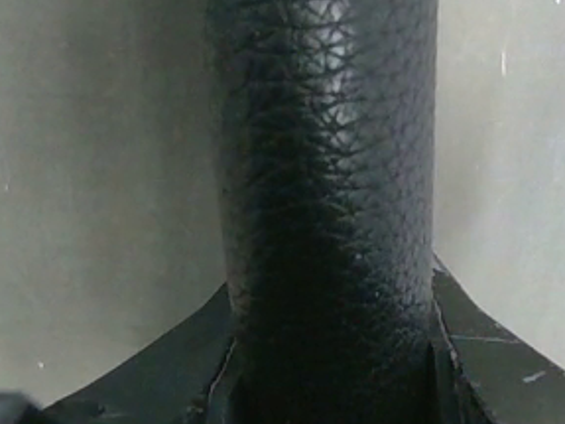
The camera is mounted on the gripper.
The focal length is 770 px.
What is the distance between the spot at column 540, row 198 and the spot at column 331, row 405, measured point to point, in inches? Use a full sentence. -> The real-world distance between the spot at column 540, row 198 and the spot at column 331, row 405 is approximately 5.9 inches.
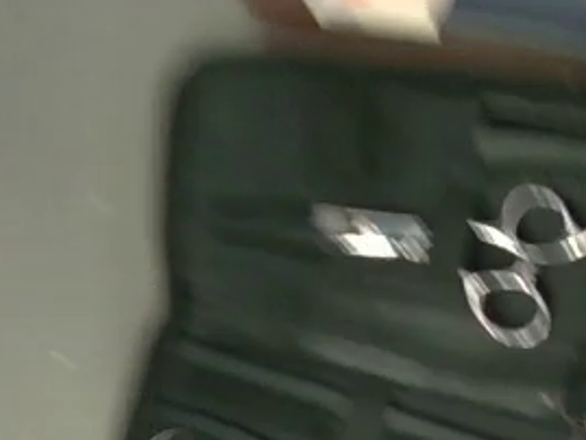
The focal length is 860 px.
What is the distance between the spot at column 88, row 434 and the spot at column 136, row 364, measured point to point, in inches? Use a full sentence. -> The real-world distance between the spot at column 88, row 434 and the spot at column 136, row 364 is approximately 2.0 inches.
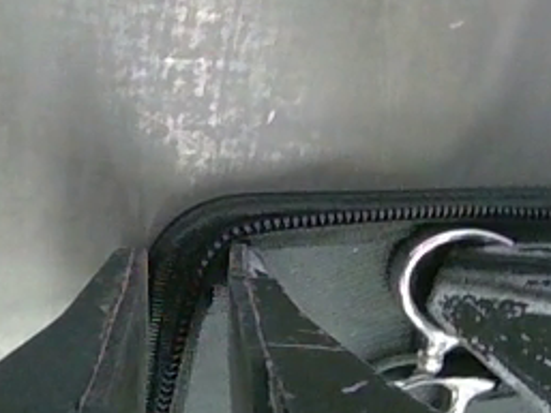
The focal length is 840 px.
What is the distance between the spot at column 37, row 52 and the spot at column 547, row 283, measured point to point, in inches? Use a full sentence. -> The real-world distance between the spot at column 37, row 52 and the spot at column 547, row 283 is approximately 3.7 inches.
